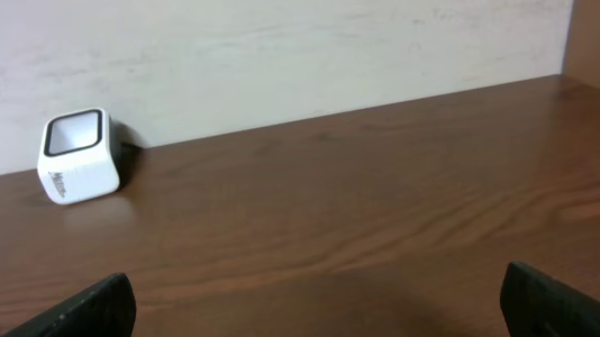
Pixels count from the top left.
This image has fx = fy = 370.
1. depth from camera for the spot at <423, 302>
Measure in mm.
280 millimeters.
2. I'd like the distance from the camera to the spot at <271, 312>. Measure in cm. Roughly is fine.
29 centimeters.
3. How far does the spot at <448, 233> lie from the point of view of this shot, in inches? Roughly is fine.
13 inches.
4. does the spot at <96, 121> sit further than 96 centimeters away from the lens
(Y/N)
N.
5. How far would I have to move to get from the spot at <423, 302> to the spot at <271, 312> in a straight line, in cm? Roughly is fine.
12 centimeters.
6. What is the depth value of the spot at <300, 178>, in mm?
456 millimeters.
